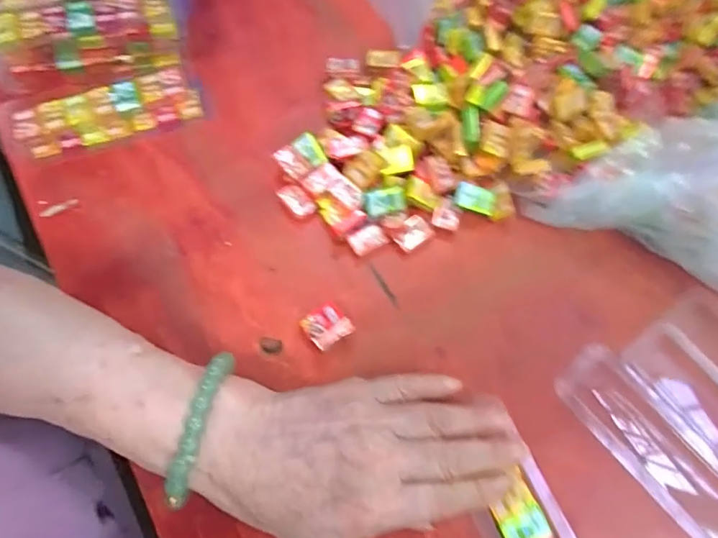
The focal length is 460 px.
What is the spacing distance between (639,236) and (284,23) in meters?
0.330

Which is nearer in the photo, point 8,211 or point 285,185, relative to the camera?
point 285,185

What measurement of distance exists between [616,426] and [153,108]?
1.233 ft

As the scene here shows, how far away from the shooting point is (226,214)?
31.7 cm

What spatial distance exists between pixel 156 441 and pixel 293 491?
0.071 metres

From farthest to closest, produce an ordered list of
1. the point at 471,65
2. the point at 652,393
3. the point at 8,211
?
the point at 8,211
the point at 471,65
the point at 652,393

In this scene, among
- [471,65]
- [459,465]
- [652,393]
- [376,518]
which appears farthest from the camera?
[471,65]

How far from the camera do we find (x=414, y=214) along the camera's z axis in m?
0.314

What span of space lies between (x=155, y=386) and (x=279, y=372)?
0.255ft

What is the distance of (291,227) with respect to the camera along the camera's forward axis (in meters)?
0.316

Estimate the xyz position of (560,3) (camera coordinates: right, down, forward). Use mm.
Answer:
(162, -214, 369)

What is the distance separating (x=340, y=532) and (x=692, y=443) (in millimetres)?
212

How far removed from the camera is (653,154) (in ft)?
0.940

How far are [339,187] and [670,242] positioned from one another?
0.741ft

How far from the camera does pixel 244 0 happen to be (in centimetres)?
39.5

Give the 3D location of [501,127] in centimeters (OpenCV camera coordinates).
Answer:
(9.7, -9.7, 31.4)

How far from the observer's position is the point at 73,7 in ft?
1.078

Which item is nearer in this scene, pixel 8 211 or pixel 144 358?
pixel 144 358

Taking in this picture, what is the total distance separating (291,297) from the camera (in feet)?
0.988

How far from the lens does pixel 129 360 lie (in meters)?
0.235

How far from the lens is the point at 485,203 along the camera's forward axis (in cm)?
31.3

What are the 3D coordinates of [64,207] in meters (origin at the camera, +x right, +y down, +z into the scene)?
(-0.205, -0.043, 0.319)

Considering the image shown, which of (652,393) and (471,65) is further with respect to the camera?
(471,65)
